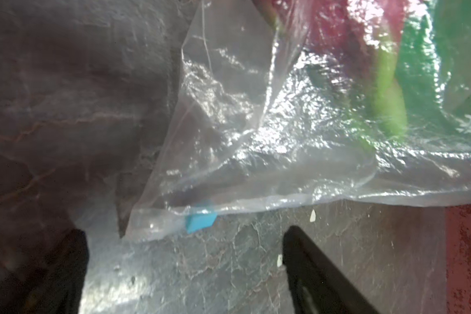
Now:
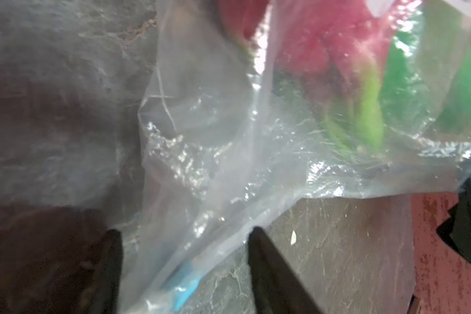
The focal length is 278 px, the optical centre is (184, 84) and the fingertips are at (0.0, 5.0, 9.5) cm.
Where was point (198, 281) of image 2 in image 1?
[216, 215]
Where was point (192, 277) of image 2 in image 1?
[207, 208]
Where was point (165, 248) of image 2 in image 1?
[183, 170]
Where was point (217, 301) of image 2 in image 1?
[239, 243]
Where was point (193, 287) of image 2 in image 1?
[210, 217]
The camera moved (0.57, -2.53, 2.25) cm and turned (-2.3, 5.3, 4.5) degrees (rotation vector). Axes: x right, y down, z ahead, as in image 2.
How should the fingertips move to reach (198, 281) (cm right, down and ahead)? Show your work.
In image 1: (216, 215)
Lens distortion: small
With the camera's turn undone = (216, 215) rotated by (2.3, -5.3, -4.5) degrees = (199, 199)
Parallax in y = 199 − 281 = -82 px
Pixels from centre = 199 − 84 = 115 px
Depth = (focal length × move down − pixels from centre × move ahead) ÷ parallax = (278 × (-2.53) − 115 × 2.25) ÷ (-82) = (-703.34 − 258.75) ÷ (-82) = -962.09 ÷ (-82) = 11.7 cm
Right of the camera ≈ 0.6 cm
Down from the camera ≈ 7.8 cm
From the fingertips = (right, down, depth) − fingertips = (0.6, 7.8, 11.7) − (0.0, 5.0, 9.5) = (0.6, 2.8, 2.2) cm
Would the fingertips close on that exact spot? no
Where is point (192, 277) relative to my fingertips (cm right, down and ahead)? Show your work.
In image 1: (207, 208)
Lens distortion: small
With the camera's turn undone = (207, 208) rotated by (2.3, -5.3, -4.5) degrees = (190, 193)
Parallax in y = 193 − 277 = -84 px
Pixels from centre = 193 − 84 = 109 px
Depth = (focal length × move down − pixels from centre × move ahead) ÷ parallax = (278 × (-2.53) − 109 × 2.25) ÷ (-84) = (-703.34 − 245.25) ÷ (-84) = -948.59 ÷ (-84) = 11.3 cm
Right of the camera ≈ 0.3 cm
Down from the camera ≈ 7.4 cm
From the fingertips = (right, down, depth) − fingertips = (0.3, 7.4, 11.3) − (0.0, 5.0, 9.5) = (0.3, 2.4, 1.8) cm
Would the fingertips close on that exact spot? no
